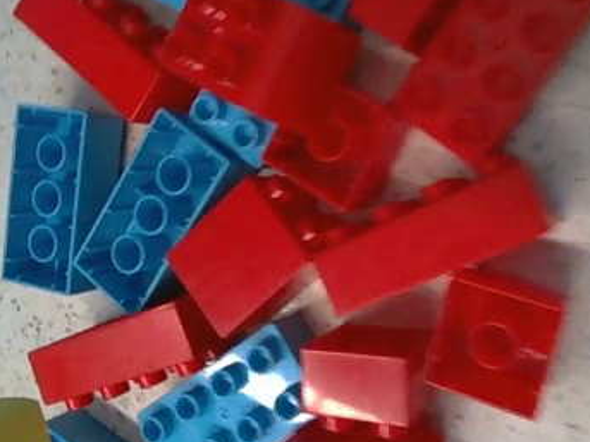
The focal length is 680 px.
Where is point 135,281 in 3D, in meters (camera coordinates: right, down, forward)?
(-0.053, 0.020, 0.232)

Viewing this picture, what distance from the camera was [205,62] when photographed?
0.623 feet

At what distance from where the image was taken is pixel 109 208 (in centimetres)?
22.9

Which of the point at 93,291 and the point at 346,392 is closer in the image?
the point at 346,392

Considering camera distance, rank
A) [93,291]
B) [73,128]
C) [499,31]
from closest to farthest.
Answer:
[499,31], [73,128], [93,291]

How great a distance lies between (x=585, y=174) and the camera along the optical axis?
186mm

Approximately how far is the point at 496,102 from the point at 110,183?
0.14 metres

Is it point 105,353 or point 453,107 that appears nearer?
point 453,107

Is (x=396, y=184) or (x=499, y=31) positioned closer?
(x=499, y=31)

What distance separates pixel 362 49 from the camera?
21.2 centimetres

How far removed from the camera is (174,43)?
19.3 cm

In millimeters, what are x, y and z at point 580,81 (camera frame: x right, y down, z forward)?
(82, -40, 184)

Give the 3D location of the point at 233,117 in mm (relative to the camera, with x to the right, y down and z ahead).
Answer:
(-19, -33, 213)

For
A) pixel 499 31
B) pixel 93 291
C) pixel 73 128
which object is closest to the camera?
pixel 499 31

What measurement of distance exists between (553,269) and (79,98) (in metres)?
0.18

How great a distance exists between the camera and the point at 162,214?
228 mm

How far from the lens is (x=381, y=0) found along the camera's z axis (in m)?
0.18

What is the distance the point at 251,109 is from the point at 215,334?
0.08 m

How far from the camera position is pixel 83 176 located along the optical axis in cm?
23.6

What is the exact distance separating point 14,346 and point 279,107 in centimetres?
16.8

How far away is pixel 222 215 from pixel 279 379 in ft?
0.17

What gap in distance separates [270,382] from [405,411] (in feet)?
0.16

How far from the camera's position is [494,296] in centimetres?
17.6
